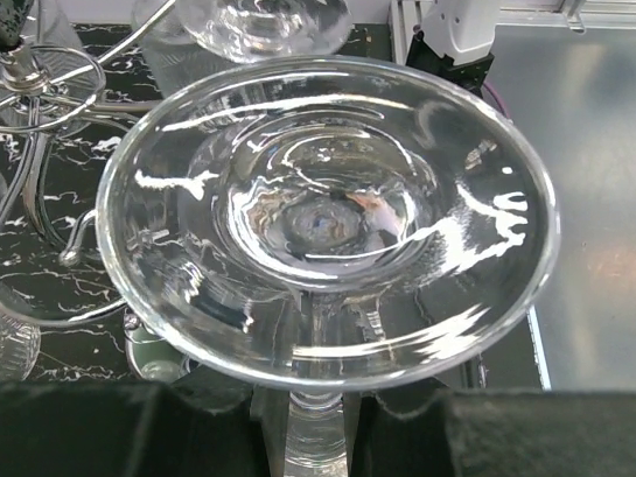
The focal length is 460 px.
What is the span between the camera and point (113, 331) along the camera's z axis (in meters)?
0.474

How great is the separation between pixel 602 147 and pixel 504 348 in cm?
33.8

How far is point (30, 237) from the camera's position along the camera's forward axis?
0.535m

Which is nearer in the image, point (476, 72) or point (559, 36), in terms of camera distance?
point (476, 72)

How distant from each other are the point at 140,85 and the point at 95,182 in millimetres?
180

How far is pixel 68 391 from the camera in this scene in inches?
1.38

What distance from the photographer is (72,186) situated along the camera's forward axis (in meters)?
0.575

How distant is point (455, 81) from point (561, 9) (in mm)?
434

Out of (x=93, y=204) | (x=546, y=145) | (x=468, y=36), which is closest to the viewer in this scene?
(x=468, y=36)

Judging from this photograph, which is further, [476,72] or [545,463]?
[476,72]

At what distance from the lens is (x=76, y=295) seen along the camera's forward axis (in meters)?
0.496

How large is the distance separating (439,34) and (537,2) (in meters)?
0.428

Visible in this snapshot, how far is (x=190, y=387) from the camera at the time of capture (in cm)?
7.7

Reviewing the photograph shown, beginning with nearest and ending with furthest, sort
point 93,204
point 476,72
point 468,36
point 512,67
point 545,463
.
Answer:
point 545,463
point 468,36
point 476,72
point 93,204
point 512,67

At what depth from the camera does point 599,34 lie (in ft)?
2.419

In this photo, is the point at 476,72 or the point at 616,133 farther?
the point at 616,133

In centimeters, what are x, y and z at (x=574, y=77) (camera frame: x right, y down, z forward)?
(38.5, -24.2, 68.2)

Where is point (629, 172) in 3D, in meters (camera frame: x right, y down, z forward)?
(0.406, -0.087, 0.587)

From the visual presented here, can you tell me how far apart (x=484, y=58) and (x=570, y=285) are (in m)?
0.264

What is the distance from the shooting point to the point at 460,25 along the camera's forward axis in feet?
1.453

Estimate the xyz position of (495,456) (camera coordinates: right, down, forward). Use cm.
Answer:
(1.2, 1.5, 3.1)

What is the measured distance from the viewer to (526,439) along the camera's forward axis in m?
0.031

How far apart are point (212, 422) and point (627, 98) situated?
31.50 inches
